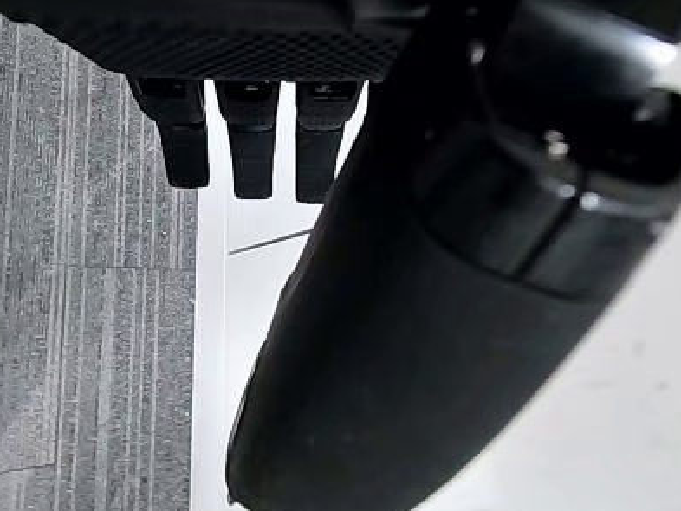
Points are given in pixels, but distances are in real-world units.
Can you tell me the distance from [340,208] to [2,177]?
597mm

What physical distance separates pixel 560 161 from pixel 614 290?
0.015m

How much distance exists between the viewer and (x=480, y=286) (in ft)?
0.159

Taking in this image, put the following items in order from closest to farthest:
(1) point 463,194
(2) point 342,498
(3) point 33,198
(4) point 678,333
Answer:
(1) point 463,194
(2) point 342,498
(4) point 678,333
(3) point 33,198

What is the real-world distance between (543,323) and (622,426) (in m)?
0.212

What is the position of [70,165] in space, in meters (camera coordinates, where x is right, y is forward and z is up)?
(-0.310, 0.561, 0.104)

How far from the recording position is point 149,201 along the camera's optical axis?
615 mm

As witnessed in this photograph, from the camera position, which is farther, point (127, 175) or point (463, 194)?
point (127, 175)

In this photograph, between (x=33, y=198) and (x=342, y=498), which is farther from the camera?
(x=33, y=198)

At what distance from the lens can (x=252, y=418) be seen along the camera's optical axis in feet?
0.225

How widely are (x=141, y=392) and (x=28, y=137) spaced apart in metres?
0.317

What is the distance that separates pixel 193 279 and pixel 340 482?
603 millimetres

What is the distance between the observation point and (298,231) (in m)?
0.450

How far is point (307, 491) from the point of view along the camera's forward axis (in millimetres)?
70

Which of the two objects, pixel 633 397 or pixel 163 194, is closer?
pixel 633 397

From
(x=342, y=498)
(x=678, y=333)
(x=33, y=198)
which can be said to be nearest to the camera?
(x=342, y=498)

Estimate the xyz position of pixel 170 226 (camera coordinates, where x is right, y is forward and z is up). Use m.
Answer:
(-0.212, 0.627, 0.038)

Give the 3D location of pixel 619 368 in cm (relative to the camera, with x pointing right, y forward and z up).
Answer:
(11.4, 23.2, -4.6)

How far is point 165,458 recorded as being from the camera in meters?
0.605

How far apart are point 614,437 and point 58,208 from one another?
548 mm

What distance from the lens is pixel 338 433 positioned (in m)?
0.062

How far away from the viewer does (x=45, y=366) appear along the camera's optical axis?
53.6cm

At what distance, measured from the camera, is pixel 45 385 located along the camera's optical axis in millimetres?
535
